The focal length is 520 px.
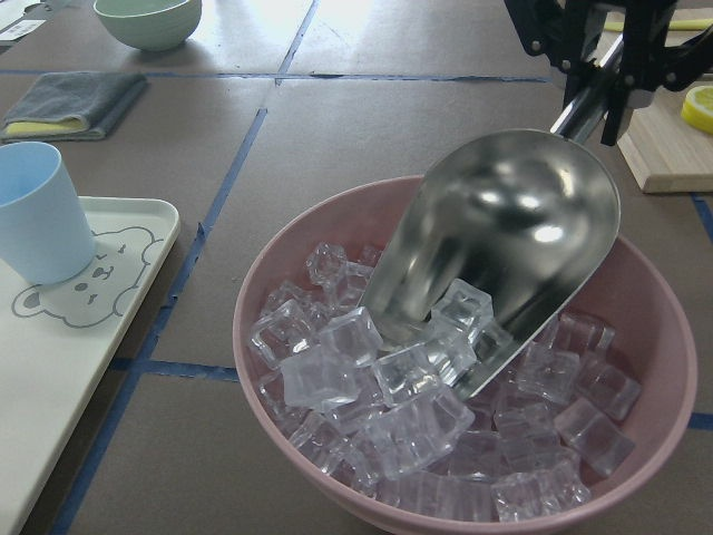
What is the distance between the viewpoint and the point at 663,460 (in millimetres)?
186

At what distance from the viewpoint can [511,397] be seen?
260 millimetres

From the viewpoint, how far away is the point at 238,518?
0.883 ft

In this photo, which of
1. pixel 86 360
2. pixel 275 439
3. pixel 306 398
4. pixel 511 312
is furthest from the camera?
pixel 86 360

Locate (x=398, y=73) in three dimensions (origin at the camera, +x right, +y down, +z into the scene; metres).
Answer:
(0.047, -0.225, 0.591)

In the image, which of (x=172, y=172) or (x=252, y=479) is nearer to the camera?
(x=252, y=479)

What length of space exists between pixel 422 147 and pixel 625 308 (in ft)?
0.91

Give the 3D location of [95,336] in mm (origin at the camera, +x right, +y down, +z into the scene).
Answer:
(-179, 45, 354)

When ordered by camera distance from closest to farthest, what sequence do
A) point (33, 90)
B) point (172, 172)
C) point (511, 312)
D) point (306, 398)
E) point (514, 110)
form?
1. point (306, 398)
2. point (511, 312)
3. point (172, 172)
4. point (514, 110)
5. point (33, 90)

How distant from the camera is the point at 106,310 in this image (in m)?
0.37

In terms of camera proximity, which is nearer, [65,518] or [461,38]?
[65,518]

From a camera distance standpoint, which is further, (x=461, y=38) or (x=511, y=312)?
(x=461, y=38)

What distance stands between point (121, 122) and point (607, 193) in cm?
49.6

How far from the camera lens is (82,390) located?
1.017 ft

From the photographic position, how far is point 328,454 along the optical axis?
0.22m

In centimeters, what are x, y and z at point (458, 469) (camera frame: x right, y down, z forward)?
(4.6, 9.0, 23.5)

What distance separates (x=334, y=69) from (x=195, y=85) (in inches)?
6.37

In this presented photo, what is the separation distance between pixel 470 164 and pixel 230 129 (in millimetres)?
336

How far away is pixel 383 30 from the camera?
0.67 metres

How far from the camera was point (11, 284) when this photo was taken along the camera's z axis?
39.3cm

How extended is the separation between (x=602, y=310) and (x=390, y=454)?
0.14m

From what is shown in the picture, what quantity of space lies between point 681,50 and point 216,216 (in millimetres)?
341

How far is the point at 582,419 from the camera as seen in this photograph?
23.6cm
